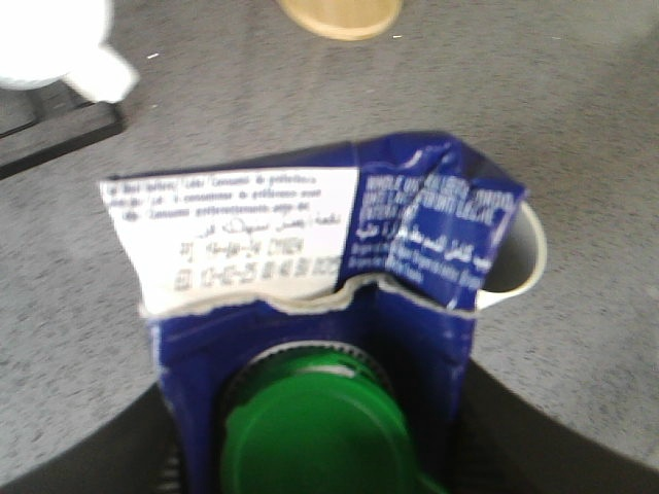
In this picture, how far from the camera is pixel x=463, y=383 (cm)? 9.0 centimetres
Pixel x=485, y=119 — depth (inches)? 19.6 inches
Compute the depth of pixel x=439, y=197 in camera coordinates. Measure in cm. 8.3 centimetres
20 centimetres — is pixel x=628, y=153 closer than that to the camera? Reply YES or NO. NO
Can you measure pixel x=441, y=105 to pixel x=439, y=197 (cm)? 43.2 centimetres
